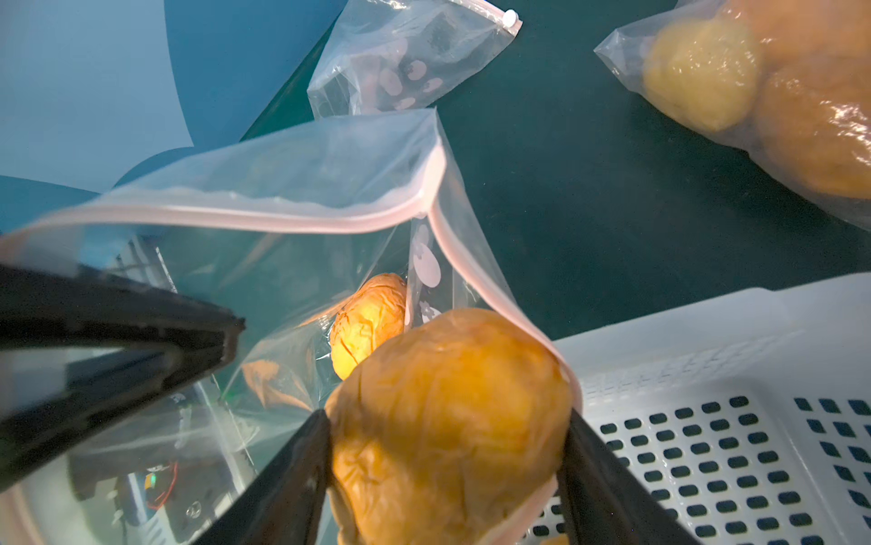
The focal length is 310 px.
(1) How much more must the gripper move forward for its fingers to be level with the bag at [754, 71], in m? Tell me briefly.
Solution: Around 0.162 m to go.
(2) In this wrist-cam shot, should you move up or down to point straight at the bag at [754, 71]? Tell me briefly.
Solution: Go up.
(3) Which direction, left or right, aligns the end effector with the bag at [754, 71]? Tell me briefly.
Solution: Right, I think.
